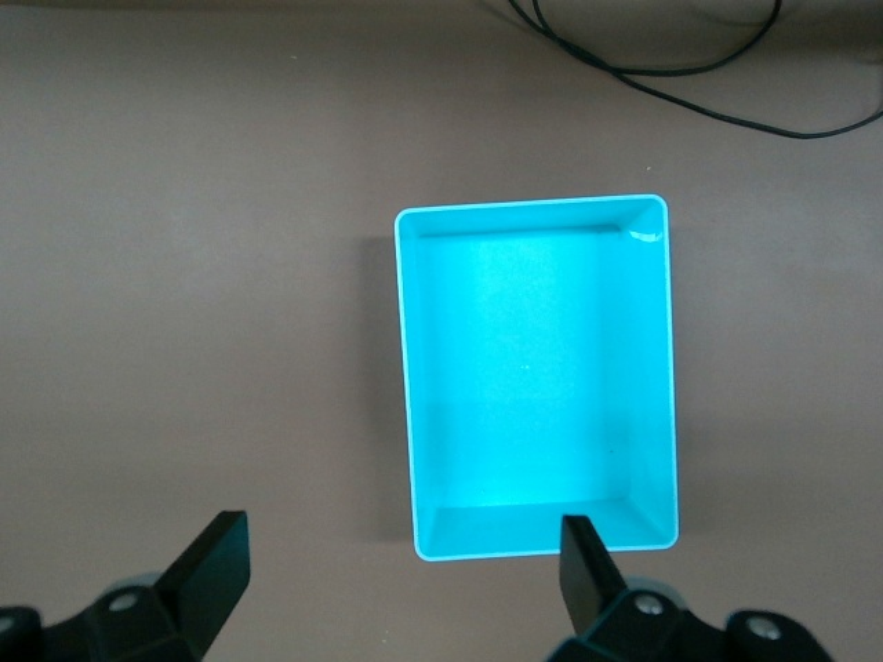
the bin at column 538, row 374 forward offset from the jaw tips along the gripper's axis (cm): 40
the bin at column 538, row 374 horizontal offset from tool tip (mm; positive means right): 115
